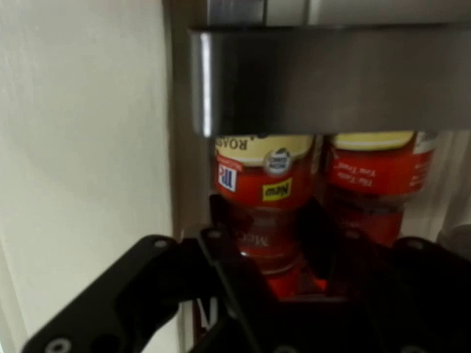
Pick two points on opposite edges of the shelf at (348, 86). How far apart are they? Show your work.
Actual size ≈ 2.5 cm
Edge pixels: (347, 28), (350, 132)
Apparent size = √((350 − 347)² + (132 − 28)²) = 104 px
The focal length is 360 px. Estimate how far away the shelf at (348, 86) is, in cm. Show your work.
Distance from the camera = focal length × actual size / apparent size = 360 × 2.5 / 104 = 8.7 cm
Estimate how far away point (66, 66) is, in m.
0.14
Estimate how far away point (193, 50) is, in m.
0.09
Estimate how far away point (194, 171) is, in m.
0.18
